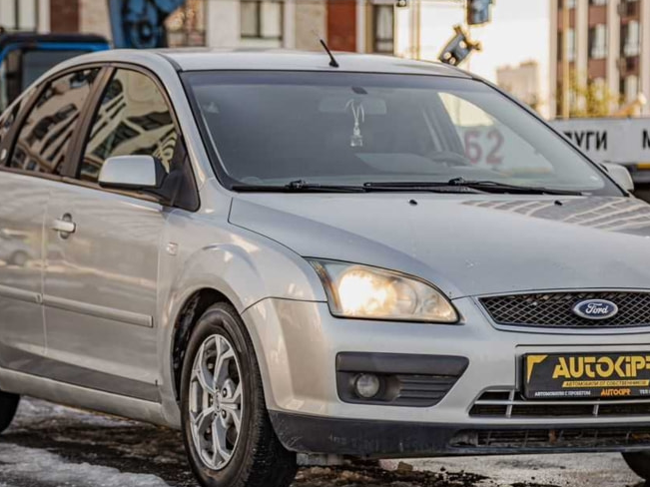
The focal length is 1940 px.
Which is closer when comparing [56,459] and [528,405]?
[528,405]

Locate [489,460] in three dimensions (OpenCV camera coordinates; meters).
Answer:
(0.67, 0.89, 7.90)

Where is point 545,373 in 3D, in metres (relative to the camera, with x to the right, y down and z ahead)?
(0.72, 0.42, 6.28)

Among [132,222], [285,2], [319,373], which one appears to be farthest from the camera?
[285,2]

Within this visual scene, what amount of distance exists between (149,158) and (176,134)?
24 cm

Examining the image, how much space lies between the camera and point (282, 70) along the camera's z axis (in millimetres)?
7874

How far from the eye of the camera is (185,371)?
6.96 metres

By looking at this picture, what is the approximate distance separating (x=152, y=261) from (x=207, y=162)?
0.43 metres

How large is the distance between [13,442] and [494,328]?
3.03 m

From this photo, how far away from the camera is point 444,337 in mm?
6232

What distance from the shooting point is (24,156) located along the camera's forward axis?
8.70 meters

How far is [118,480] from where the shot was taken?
23.6ft

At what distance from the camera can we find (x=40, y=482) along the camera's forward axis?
285 inches

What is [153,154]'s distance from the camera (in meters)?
7.70

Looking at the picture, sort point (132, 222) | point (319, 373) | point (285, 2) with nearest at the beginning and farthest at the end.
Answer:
point (319, 373)
point (132, 222)
point (285, 2)

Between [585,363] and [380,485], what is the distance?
119 cm

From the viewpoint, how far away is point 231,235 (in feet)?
22.3

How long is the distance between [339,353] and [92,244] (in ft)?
5.78

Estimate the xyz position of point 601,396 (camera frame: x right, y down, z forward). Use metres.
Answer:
(0.91, 0.50, 6.34)

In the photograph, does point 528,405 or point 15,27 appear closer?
point 528,405

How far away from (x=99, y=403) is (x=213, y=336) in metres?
1.07

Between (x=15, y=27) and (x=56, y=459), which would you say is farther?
(x=15, y=27)

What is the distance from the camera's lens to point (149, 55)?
26.5ft
